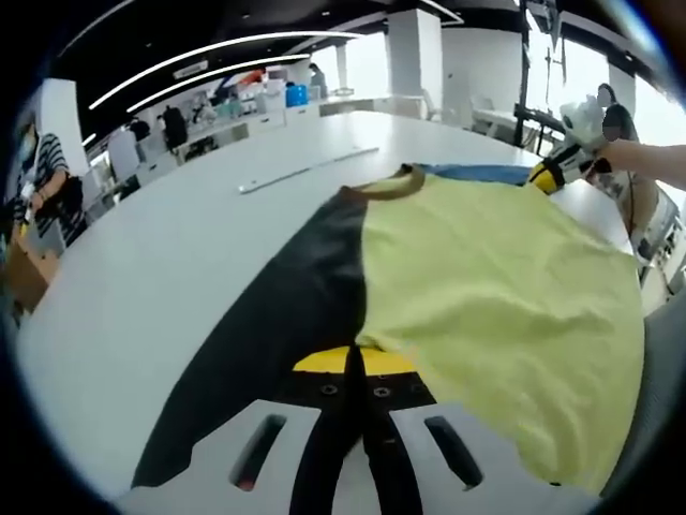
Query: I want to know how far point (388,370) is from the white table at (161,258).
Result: 30.6 centimetres or so.
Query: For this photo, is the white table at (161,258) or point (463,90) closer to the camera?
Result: The white table at (161,258) is in front.
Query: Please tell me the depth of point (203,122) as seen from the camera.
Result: 404.5 centimetres or so.
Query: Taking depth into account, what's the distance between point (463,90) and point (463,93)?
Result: 6.9 centimetres or so.
